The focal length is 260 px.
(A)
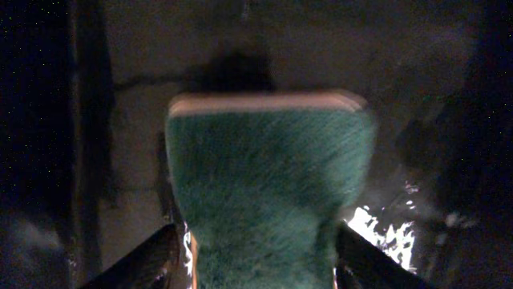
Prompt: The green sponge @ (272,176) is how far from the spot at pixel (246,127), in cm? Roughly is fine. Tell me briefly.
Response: Close to 2cm.

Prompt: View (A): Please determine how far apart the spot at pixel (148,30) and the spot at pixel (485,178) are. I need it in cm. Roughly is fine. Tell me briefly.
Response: Roughly 16cm in a straight line.

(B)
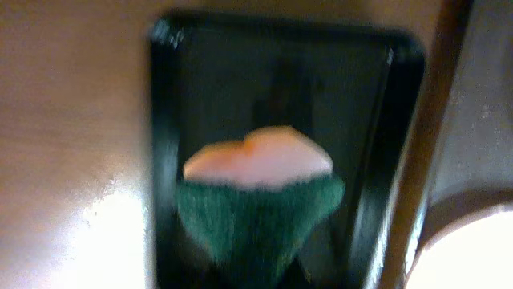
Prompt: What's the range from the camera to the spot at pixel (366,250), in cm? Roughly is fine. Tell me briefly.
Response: Somewhere near 26cm.

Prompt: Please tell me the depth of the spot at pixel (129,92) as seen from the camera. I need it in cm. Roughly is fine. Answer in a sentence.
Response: It's about 25cm away.

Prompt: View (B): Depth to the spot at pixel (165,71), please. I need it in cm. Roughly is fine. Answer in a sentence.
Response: The depth is 23cm.

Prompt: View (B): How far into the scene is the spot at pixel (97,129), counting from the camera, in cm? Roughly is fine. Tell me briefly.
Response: Depth: 26cm.

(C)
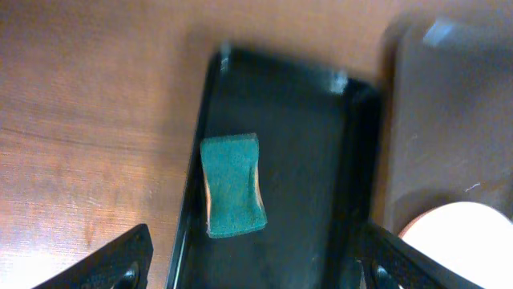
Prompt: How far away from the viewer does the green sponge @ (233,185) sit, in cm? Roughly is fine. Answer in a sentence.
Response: Its depth is about 26cm.

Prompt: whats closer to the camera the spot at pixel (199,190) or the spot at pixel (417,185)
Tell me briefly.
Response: The spot at pixel (199,190), by the look of it.

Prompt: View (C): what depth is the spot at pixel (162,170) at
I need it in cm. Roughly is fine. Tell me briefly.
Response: 27cm or so.

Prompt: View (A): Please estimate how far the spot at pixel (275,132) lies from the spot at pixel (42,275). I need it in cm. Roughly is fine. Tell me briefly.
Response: Best guess: 11cm.

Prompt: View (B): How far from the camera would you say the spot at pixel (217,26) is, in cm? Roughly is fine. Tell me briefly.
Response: Roughly 22cm from the viewpoint.

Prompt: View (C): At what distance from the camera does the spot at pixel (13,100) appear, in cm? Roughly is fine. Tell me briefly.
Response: Approximately 25cm.

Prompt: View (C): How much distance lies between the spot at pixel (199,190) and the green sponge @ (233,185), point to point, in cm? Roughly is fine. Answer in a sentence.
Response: It comes to 4cm.

